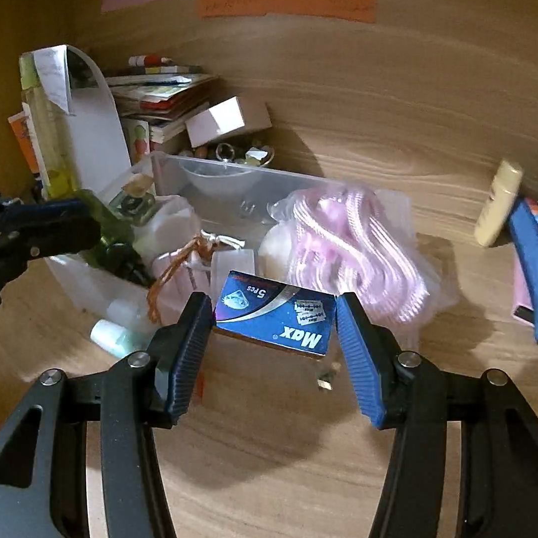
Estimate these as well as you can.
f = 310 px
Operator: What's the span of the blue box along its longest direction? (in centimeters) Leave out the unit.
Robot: 4.7
